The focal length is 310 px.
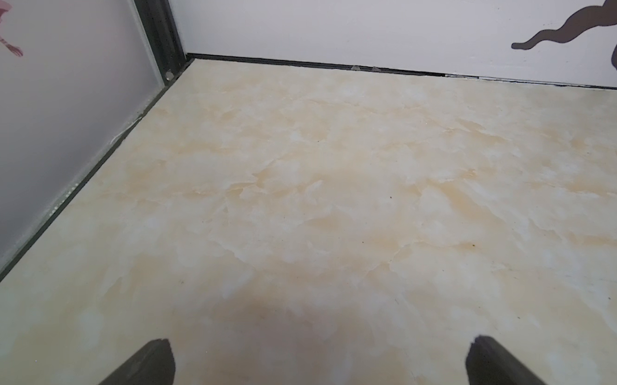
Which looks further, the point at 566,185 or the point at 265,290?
the point at 566,185

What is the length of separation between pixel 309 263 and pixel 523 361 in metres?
0.132

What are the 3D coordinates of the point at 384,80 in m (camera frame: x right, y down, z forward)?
(0.092, -0.127, 0.368)

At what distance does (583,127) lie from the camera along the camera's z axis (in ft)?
1.006

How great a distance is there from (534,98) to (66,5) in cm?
49.5

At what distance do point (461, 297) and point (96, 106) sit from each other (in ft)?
1.273

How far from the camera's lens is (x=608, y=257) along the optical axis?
21.3 centimetres

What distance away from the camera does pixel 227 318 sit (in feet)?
0.625

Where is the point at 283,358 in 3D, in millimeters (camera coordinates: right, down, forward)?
(-14, 86, 176)

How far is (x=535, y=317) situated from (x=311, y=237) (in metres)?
0.146

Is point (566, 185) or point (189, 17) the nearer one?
point (566, 185)

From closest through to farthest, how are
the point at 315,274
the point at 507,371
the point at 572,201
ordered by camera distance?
the point at 507,371, the point at 315,274, the point at 572,201

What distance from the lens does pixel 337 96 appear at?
34.6 centimetres

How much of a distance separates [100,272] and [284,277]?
0.122 metres

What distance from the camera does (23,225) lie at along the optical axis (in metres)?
0.277

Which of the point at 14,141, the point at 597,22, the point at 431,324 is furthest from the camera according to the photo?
the point at 597,22

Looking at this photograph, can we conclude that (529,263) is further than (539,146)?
No

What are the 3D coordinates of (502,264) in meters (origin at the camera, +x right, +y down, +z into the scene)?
(0.133, 0.046, 0.211)

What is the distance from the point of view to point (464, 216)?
0.237m

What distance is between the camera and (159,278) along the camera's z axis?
0.207m

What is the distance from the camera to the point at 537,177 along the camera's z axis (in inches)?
10.32

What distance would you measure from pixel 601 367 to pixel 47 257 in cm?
34.7

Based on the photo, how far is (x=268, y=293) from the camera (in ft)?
0.658
